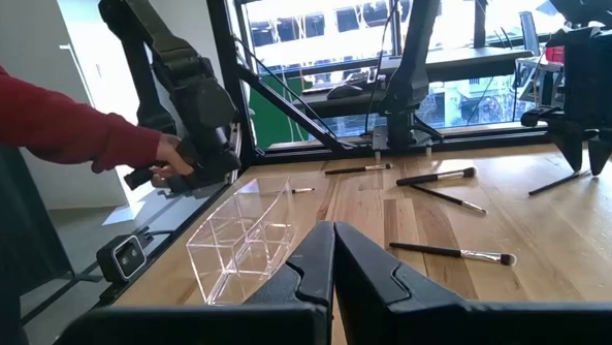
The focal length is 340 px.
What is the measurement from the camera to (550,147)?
0.655m

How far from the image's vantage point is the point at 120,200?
9.499 ft

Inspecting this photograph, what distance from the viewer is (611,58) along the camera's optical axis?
439mm

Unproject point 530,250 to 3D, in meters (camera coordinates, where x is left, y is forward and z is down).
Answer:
(-0.254, 0.374, 0.088)

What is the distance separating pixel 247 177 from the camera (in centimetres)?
75.8

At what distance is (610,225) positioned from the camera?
1.293ft

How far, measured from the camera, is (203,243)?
501 mm

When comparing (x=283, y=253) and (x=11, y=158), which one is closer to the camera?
(x=283, y=253)

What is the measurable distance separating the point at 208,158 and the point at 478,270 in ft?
1.226

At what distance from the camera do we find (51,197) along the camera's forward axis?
9.547 feet

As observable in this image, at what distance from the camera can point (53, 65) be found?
93.11 inches

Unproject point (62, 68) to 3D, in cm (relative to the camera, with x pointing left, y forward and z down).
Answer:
(173.3, 236.9, -73.8)

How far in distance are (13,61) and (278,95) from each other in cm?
266.0

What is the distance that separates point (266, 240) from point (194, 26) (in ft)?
9.562

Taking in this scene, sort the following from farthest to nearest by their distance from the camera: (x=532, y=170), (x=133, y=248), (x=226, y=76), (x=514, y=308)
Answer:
(x=226, y=76) > (x=532, y=170) > (x=133, y=248) > (x=514, y=308)

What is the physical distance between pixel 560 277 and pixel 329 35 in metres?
2.070

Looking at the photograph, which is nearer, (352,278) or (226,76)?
(352,278)

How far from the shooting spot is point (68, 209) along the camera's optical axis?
10.571 ft

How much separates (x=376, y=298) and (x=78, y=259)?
280.5 cm

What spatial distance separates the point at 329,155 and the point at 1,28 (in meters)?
2.788

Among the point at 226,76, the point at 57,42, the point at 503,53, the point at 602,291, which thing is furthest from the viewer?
the point at 57,42

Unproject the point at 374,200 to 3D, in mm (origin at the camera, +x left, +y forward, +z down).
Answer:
(-111, 548, 47)

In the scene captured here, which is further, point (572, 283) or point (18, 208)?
point (18, 208)
